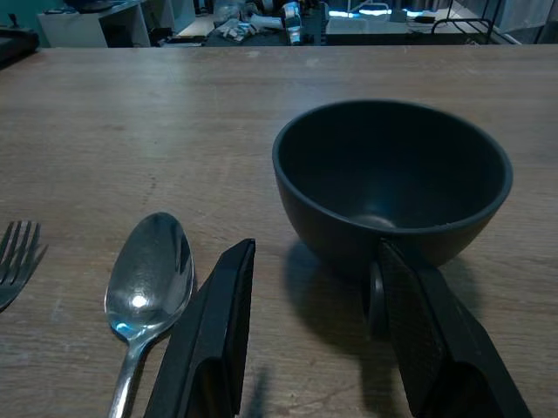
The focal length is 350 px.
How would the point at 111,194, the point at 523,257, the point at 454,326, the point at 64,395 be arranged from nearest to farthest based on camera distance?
the point at 454,326, the point at 64,395, the point at 523,257, the point at 111,194

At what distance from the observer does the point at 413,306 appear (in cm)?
7.8

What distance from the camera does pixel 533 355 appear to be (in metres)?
0.141

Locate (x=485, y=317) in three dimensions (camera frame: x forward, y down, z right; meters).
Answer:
(0.152, 0.049, 0.090)

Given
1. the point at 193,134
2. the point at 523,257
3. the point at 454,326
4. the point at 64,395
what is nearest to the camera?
the point at 454,326

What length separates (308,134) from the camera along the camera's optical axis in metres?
0.169

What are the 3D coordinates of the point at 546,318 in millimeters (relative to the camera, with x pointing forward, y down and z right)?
(153, 50, 117)

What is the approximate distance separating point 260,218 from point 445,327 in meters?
0.144

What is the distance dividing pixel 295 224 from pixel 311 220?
20mm

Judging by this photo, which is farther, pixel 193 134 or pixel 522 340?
pixel 193 134

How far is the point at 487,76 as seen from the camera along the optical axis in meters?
0.382

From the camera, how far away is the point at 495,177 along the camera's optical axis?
135 mm

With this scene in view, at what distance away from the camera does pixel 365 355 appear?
140 mm

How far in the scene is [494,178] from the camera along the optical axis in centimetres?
13.5

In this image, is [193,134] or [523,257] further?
[193,134]

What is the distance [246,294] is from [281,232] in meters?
0.110

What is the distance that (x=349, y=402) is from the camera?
12.7 cm

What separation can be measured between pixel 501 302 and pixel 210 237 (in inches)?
5.76

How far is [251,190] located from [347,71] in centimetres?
25.2

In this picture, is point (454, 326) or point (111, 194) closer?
point (454, 326)

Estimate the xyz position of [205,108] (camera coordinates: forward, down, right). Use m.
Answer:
(0.341, -0.093, -0.071)

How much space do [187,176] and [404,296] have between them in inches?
7.42

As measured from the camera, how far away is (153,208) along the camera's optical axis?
21.6 centimetres
